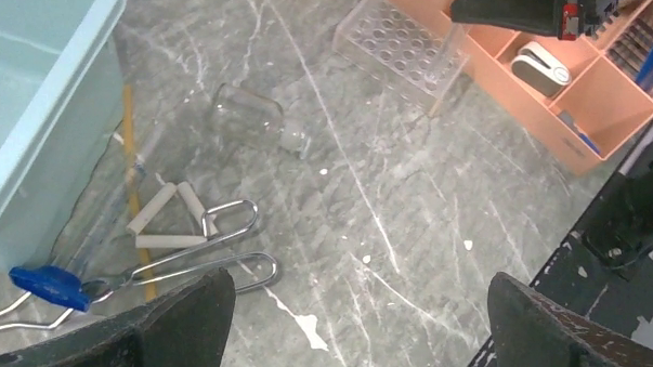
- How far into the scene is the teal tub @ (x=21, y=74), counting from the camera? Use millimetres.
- 399 millimetres or so.
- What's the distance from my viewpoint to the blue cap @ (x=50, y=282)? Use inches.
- The camera is 12.2 inches from the blue cap @ (x=50, y=282).
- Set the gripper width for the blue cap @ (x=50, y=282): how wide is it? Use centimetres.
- I'd say 2.5 centimetres.
